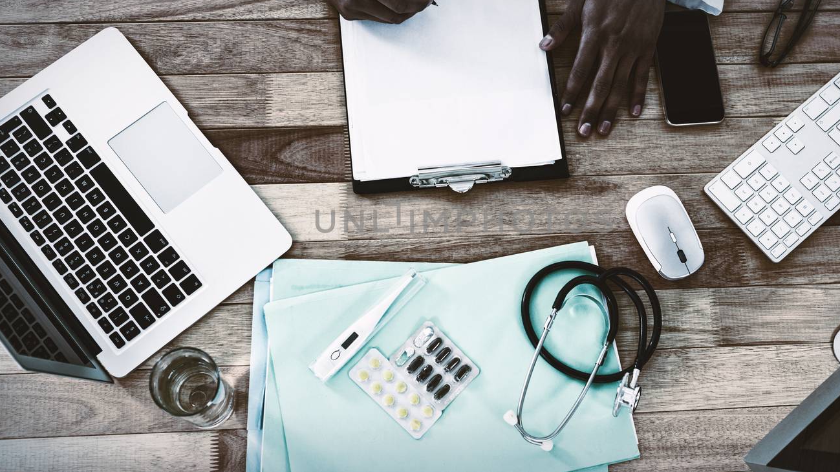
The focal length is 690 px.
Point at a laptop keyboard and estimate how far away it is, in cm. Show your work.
Location: (83, 222)
Endpoints: (4, 122), (161, 317)
Apparent span = √((161 − 4)² + (317 − 122)²) = 250 px
True span ≈ 26.2 cm
Distance = focal length × true span / apparent span = 690 × 26.2 / 250 = 72.3 cm
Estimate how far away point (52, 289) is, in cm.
71.0
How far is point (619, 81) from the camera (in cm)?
77.8
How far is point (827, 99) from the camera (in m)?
0.778
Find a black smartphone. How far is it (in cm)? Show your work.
Location: (689, 69)
Endpoints: (680, 10), (696, 123)
Apparent span = √((696 − 680)² + (123 − 10)²) = 114 px
True span ≈ 13.1 cm
Distance = focal length × true span / apparent span = 690 × 13.1 / 114 = 79.3 cm
